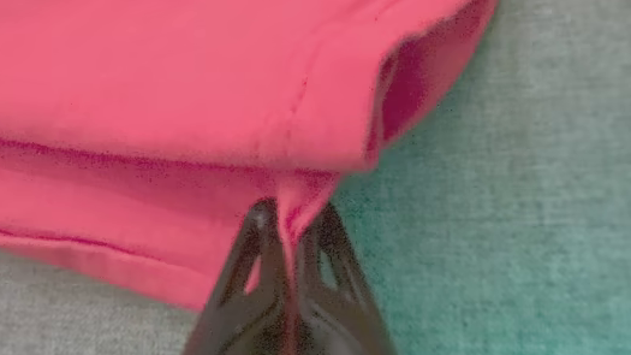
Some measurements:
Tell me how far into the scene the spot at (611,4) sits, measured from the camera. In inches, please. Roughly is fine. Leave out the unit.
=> 4
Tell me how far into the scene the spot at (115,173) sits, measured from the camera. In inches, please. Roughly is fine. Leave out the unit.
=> 5
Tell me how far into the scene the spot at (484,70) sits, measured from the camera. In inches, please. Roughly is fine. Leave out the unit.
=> 4
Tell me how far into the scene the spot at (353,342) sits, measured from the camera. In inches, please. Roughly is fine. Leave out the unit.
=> 3
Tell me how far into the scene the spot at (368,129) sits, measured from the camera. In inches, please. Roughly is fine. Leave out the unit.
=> 4
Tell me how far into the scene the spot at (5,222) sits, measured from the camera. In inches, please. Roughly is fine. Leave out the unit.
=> 5
